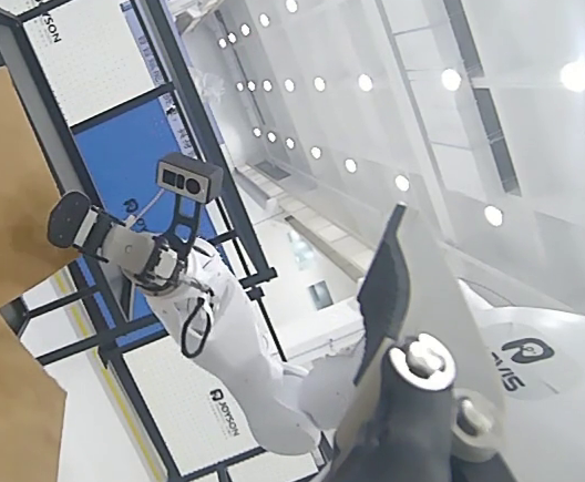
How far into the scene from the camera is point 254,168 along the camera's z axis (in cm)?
669.1

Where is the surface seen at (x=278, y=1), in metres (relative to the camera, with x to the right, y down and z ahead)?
(-0.114, -2.824, 6.250)

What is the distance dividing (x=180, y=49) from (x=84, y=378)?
8.223 ft

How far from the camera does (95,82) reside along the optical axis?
2990 millimetres

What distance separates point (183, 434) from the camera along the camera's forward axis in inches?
141.35

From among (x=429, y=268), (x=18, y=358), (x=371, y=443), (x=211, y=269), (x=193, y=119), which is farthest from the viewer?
(x=193, y=119)

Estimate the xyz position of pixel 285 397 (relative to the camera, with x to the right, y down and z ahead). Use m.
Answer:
(-0.011, 0.197, 0.715)

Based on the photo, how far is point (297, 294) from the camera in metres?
5.966

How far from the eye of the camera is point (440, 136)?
5.958m

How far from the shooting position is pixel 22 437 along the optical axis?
42.5 centimetres

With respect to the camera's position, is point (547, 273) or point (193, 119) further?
point (547, 273)

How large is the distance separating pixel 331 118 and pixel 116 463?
191.77 inches

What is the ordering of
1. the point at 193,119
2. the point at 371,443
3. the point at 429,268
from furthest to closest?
the point at 193,119 > the point at 429,268 > the point at 371,443

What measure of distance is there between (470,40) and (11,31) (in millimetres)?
4992

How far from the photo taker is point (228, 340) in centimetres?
67.3

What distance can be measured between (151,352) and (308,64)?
4345 mm

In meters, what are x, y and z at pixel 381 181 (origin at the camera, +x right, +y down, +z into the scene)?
(1.015, -0.709, 6.695)

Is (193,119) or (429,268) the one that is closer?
(429,268)

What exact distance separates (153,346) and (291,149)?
13.211ft

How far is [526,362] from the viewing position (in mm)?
472

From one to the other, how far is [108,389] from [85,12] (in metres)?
2.345

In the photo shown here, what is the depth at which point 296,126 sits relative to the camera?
6778 mm
